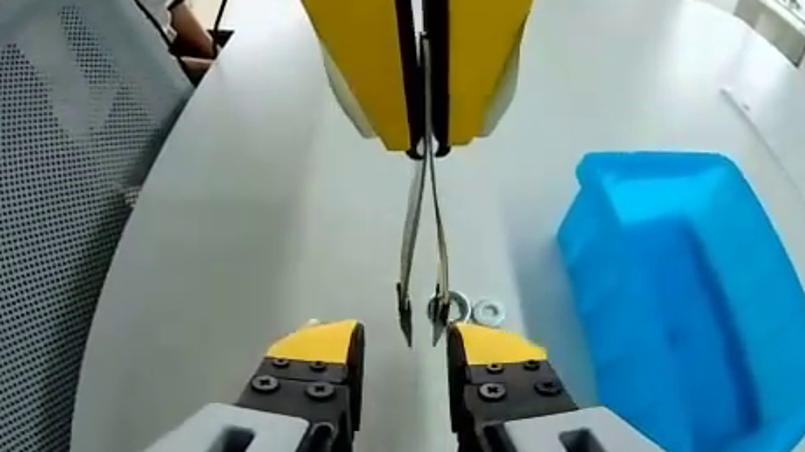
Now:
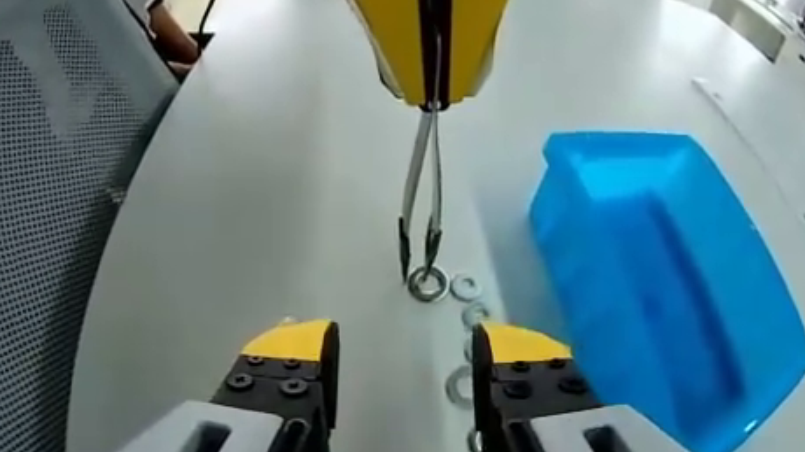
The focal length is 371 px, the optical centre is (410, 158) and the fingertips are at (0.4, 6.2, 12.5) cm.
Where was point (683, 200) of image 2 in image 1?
[714, 223]
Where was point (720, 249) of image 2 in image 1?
[748, 275]
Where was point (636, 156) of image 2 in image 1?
[668, 177]
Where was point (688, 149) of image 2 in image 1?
[721, 169]
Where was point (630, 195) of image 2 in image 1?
[661, 218]
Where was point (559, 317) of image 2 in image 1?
[584, 347]
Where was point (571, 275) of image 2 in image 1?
[598, 303]
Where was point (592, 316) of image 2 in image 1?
[617, 346]
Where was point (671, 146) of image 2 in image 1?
[704, 165]
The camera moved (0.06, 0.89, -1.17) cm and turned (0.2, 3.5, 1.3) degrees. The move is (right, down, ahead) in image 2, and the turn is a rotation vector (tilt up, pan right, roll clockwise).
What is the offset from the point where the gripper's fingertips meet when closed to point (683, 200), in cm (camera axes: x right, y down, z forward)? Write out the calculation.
Same point in image 1: (714, 223)
Lens distortion: too large to triangulate
Depth ≈ 19.1 cm
Right of the camera ≈ 17.7 cm
Down from the camera ≈ 2.7 cm
Offset = (right, down, depth) - fingertips = (17.7, 2.7, 19.1) - (0.4, 6.2, 12.5) = (17.3, -3.5, 6.6) cm
Would closing now pinch that exact spot? no
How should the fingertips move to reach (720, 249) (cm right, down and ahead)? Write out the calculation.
Same point in image 1: (748, 275)
Lens distortion: too large to triangulate
Depth ≈ 15.7 cm
Right of the camera ≈ 18.4 cm
Down from the camera ≈ 5.4 cm
Offset = (right, down, depth) - fingertips = (18.4, 5.4, 15.7) - (0.4, 6.2, 12.5) = (18.0, -0.8, 3.2) cm
Would closing now pinch that exact spot? no
